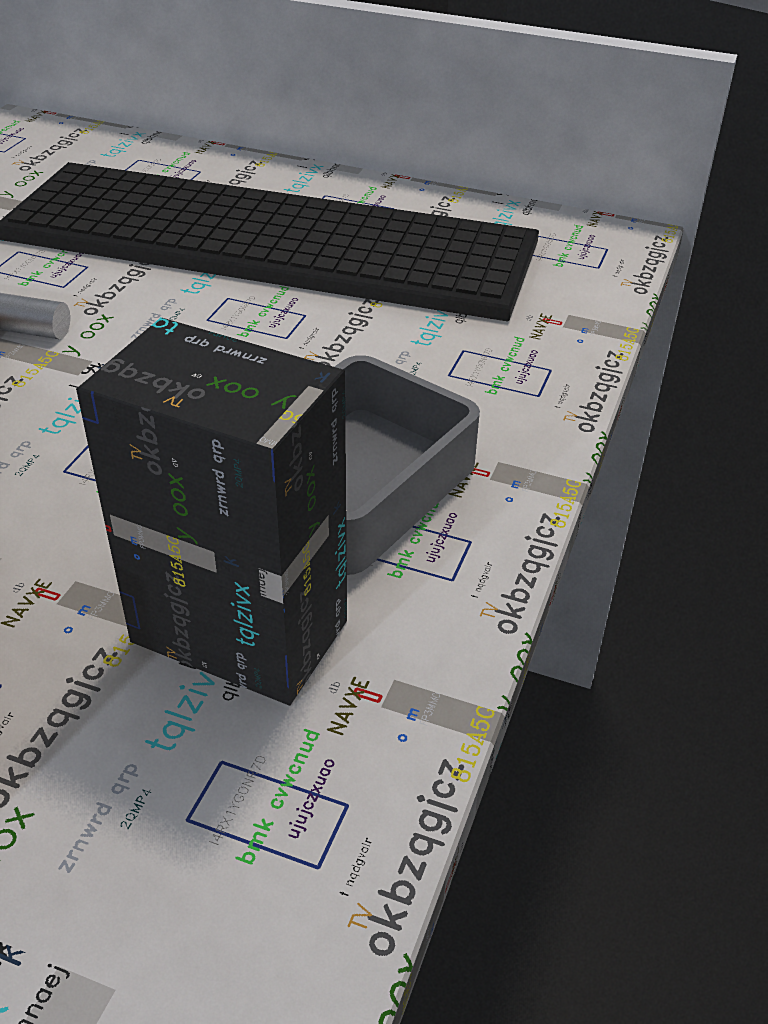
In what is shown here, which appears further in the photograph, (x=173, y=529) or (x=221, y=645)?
(x=221, y=645)

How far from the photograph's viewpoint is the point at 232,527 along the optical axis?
47.3cm

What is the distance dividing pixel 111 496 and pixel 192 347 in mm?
79

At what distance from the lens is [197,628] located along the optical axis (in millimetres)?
535

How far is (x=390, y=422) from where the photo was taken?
0.71 metres

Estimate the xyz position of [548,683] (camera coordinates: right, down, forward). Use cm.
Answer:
(20.8, 21.7, 135.9)

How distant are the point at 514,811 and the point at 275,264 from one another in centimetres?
69.4

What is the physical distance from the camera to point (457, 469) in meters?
0.66

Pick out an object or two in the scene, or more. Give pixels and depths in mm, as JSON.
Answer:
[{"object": "keyboard", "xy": [279, 239], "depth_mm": 876}]

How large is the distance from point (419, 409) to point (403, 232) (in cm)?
25.3

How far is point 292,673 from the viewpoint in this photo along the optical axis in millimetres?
531

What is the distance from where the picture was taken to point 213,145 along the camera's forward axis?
1043 mm

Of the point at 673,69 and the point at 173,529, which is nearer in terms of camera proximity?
the point at 173,529

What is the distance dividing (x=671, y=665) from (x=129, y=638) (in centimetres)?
96.7

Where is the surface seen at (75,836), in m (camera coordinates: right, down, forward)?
(-0.140, 0.147, 0.486)

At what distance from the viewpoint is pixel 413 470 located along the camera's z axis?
0.62 metres

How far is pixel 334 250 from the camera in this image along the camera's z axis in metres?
0.86

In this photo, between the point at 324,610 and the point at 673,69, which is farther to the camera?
the point at 673,69
